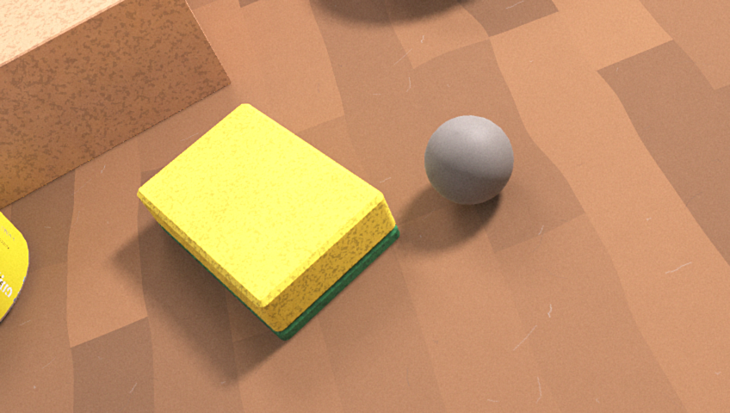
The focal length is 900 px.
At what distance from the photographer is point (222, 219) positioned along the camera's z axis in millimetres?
372

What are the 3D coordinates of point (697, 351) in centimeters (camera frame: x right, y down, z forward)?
(11.2, 4.9, 30.2)

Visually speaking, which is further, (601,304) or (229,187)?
(229,187)

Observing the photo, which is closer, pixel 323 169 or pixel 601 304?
pixel 601 304

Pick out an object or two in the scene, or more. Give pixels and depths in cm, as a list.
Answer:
- ball (468, 160): 34.6 cm

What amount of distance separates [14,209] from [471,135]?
25.2 centimetres

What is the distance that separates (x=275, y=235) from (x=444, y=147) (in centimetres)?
7.5

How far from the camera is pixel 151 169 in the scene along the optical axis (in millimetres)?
450

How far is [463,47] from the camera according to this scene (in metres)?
0.436

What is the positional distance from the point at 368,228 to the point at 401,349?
0.165 feet

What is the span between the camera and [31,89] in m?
0.431

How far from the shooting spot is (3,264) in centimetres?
40.8

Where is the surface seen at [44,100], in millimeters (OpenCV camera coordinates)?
(-156, -52, 438)

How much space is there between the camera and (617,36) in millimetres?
409

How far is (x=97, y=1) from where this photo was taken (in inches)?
16.83

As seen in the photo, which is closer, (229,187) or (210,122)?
(229,187)

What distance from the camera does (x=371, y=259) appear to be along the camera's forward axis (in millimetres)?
366

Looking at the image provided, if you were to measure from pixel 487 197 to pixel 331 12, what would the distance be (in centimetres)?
17.9
